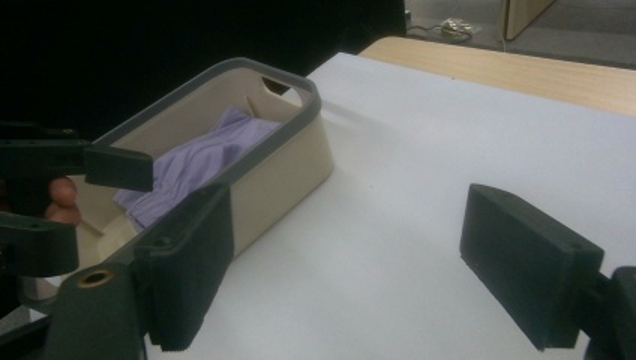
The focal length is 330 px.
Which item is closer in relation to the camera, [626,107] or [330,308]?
[330,308]

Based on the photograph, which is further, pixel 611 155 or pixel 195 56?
pixel 195 56

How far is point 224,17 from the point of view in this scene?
0.850 metres

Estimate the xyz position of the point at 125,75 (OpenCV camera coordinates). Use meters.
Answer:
(-0.450, -0.244, 0.758)

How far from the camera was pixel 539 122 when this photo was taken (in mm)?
298

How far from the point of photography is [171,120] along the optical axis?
0.385m

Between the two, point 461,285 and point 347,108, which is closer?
point 461,285

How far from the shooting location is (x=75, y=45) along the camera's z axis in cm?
67.7

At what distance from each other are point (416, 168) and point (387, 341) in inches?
6.11

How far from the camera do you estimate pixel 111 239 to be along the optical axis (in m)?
0.363

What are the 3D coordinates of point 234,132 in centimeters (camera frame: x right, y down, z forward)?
(-10.5, -6.0, 41.4)

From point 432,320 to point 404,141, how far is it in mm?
179

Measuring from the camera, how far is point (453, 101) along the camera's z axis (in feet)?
1.162

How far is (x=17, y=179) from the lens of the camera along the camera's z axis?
189mm

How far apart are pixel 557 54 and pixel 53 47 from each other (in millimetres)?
1767

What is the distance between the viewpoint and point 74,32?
66.5 centimetres

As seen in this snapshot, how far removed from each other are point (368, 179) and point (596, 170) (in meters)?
0.178
